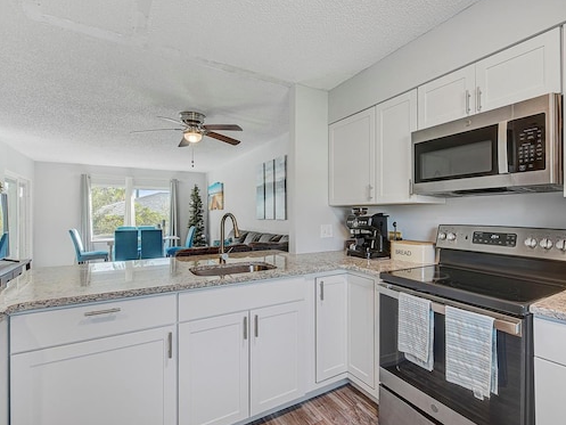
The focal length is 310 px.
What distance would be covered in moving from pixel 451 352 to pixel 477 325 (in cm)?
20

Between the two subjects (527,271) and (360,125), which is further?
(360,125)

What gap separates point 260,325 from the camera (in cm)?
180

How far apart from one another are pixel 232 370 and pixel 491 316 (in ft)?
4.36

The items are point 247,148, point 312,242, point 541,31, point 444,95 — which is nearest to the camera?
point 541,31

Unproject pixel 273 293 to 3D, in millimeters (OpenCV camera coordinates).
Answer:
(-47, 493, 1845)

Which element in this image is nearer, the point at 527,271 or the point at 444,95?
the point at 527,271

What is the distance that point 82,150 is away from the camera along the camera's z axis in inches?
224

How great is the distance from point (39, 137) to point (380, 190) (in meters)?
5.01

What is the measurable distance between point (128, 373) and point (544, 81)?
2.38 metres

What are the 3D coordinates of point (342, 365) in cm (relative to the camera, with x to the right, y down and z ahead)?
(43, 109, 211)

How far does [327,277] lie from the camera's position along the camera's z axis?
80.9 inches

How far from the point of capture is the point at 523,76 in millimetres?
1435

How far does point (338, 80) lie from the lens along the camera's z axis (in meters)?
2.66

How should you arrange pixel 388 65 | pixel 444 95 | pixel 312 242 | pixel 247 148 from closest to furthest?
1. pixel 444 95
2. pixel 388 65
3. pixel 312 242
4. pixel 247 148

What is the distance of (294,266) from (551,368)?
1.39m

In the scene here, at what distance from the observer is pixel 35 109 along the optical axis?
3587 millimetres

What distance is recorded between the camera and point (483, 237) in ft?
5.79

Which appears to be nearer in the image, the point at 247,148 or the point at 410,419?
the point at 410,419

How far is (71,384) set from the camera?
1376 mm

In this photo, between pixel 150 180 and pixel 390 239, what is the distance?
6727mm

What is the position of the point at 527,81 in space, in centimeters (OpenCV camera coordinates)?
(120, -64, 141)

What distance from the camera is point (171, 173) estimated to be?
7968mm
